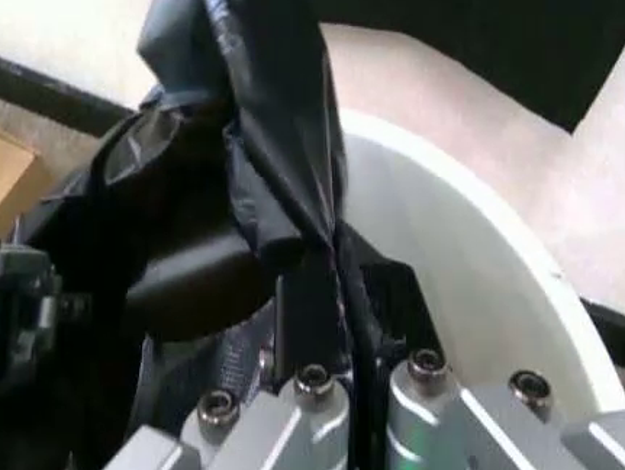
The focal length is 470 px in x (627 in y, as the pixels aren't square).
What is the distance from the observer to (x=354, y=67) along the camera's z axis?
410 millimetres

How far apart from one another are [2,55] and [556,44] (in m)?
0.602

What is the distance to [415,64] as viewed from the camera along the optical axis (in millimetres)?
389

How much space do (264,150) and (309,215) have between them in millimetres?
18

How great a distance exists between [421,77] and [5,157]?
1.409 feet

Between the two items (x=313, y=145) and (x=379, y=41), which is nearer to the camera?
(x=313, y=145)

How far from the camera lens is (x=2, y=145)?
49.0 cm

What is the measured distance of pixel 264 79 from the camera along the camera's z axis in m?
0.129

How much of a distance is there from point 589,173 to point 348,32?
21.3cm

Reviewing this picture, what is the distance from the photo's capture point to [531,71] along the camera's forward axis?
12.68 inches

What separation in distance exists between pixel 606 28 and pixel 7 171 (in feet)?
1.741

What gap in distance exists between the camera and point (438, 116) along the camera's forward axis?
0.411 meters

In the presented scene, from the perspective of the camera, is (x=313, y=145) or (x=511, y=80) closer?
(x=313, y=145)

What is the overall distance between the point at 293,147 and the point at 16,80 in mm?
584

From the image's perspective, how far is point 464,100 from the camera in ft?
1.292

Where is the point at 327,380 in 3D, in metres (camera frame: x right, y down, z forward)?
(0.002, 0.021, 0.090)

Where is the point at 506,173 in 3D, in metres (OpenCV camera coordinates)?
(0.167, -0.040, 0.420)

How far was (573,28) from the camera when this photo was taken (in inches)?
11.64

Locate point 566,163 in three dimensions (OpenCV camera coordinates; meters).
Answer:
(0.205, -0.044, 0.396)

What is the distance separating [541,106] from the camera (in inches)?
12.97
